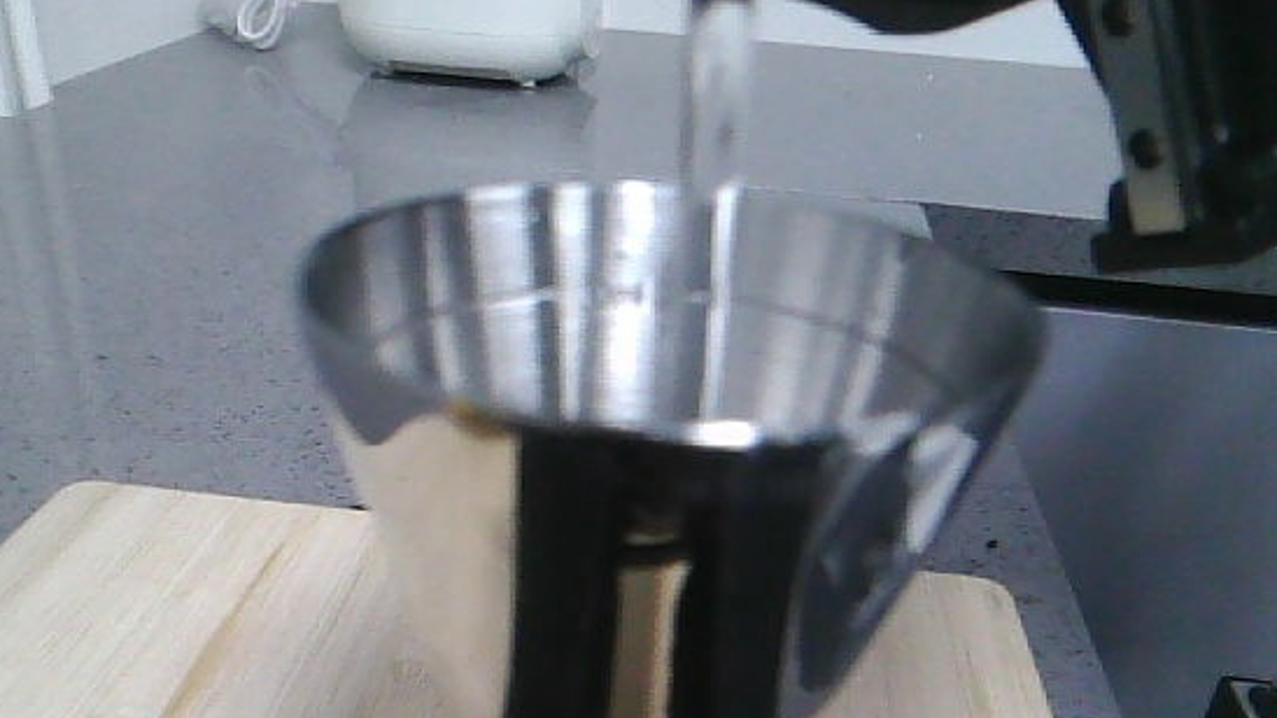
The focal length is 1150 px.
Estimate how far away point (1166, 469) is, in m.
0.790
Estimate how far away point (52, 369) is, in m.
0.451
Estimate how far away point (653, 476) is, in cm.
6.5
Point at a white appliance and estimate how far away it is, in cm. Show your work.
Position in the image: (520, 31)
Endpoints: (346, 31), (595, 31)
Apparent span = 595 - 346 = 249 px
Real span ≈ 20.3 cm
Distance from the camera = focal length · real span / apparent span = 1150 · 20.3 / 249 = 93.8 cm
